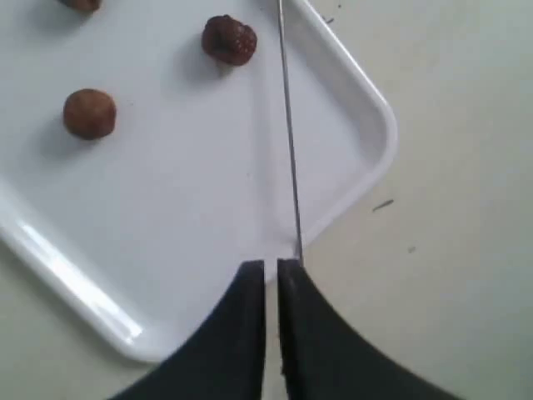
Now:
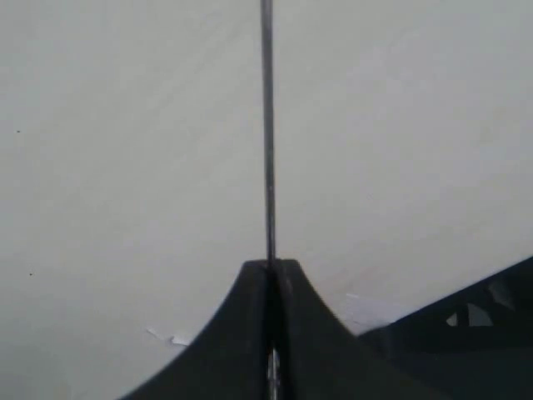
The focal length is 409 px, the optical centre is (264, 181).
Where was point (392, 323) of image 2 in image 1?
out of view
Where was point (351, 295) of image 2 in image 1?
out of view
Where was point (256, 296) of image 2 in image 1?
on the gripper
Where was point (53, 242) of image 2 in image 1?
out of view
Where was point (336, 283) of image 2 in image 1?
out of view
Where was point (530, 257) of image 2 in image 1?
out of view
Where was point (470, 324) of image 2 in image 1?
out of view
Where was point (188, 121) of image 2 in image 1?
out of view
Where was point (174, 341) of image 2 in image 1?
out of view
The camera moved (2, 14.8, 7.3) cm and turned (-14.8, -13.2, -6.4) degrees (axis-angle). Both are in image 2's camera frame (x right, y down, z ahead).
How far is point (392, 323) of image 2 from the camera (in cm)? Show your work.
Same point in image 1: out of view, so can't triangulate
Depth ≈ 25.3 cm
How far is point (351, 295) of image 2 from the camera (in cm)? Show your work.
Same point in image 1: out of view, so can't triangulate
Depth ≈ 25.0 cm
